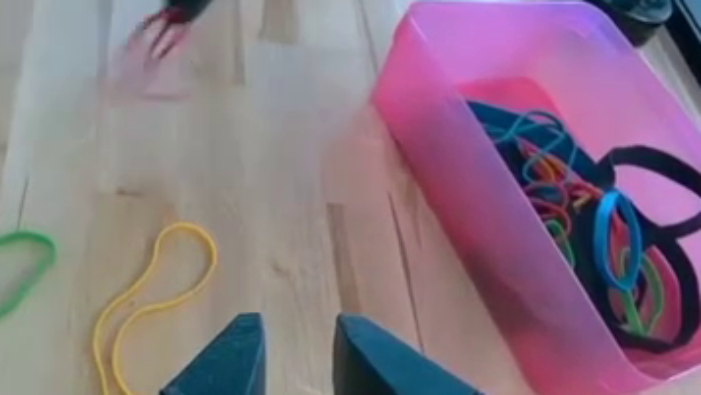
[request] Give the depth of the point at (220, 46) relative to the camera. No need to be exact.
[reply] 42 centimetres
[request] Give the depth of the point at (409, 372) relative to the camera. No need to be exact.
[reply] 8 centimetres
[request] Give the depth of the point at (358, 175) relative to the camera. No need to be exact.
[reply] 40 centimetres
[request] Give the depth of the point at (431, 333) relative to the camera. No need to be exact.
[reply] 36 centimetres
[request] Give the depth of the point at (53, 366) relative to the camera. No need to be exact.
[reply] 26 centimetres
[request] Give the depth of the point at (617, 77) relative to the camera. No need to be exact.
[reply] 50 centimetres
